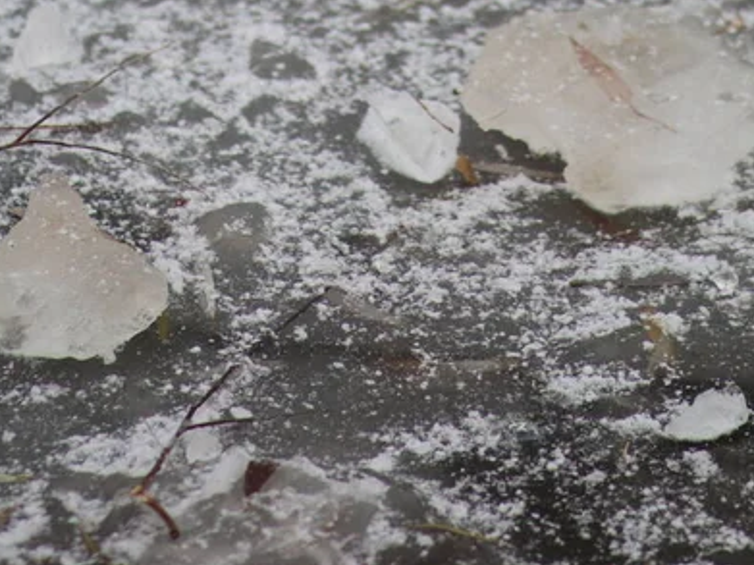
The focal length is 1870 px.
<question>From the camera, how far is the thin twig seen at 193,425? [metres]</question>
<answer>1.11 m</answer>
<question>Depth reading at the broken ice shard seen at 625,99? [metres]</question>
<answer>1.29 m</answer>
